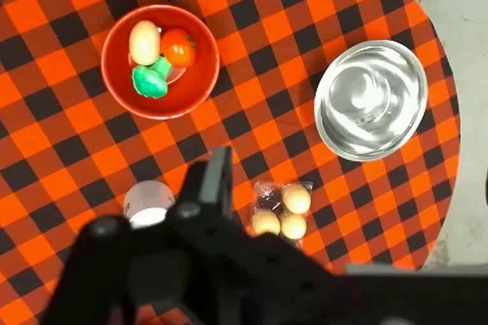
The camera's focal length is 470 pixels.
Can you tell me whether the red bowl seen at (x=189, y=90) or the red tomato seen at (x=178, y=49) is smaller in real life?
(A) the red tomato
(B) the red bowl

A

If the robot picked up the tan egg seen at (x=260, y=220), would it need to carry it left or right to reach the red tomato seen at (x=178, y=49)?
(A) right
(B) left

B

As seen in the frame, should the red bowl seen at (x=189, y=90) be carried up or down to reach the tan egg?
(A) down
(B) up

A

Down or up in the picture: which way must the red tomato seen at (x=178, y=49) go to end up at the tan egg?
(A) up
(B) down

B

